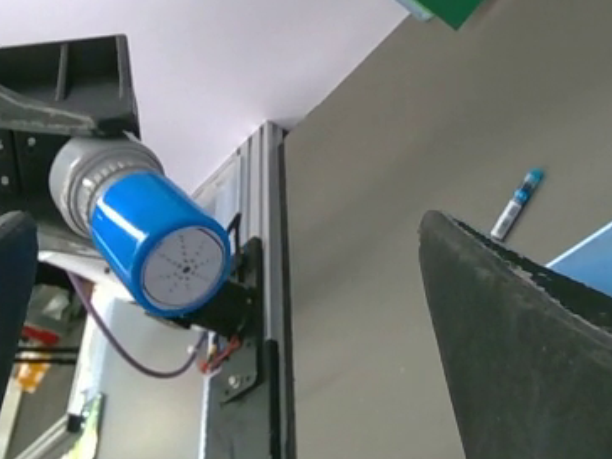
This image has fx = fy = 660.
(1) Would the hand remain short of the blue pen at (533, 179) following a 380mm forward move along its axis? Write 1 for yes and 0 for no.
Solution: 0
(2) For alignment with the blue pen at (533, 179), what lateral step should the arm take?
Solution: right by 22.6cm
